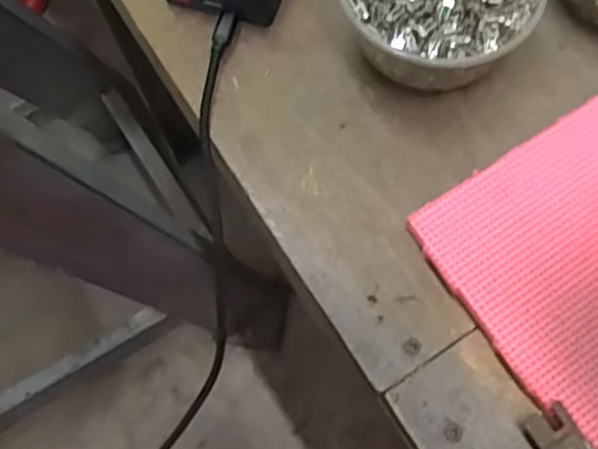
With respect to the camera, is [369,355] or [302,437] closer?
[369,355]

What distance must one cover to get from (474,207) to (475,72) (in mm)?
78

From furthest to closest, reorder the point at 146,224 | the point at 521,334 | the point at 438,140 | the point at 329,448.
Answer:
the point at 329,448 → the point at 146,224 → the point at 438,140 → the point at 521,334

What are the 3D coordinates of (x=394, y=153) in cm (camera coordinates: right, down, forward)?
(5.7, -4.2, 39.1)

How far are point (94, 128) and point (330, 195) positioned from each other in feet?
2.780

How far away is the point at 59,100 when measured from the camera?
1.028 m

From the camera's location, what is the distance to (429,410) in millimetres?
344

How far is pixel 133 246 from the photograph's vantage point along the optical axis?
76.0 centimetres

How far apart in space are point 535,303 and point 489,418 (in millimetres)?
62

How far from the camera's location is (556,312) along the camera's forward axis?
0.341m

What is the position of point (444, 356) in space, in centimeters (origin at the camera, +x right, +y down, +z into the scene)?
(7.6, 6.7, 35.1)

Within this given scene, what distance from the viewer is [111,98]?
3.391 feet

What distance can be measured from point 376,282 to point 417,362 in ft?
0.153

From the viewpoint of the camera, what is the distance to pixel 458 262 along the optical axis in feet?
1.162

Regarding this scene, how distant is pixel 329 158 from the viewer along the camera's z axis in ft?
1.284

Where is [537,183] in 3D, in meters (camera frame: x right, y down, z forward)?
(0.130, -0.023, 0.361)

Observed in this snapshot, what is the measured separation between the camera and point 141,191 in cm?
121.9

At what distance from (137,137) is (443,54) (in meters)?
0.731

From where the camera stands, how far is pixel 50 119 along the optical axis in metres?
1.046

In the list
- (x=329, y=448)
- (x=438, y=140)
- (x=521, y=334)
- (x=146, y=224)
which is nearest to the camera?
(x=521, y=334)

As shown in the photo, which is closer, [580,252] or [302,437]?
[580,252]

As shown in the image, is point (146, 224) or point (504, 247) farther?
point (146, 224)

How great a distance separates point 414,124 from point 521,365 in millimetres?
148
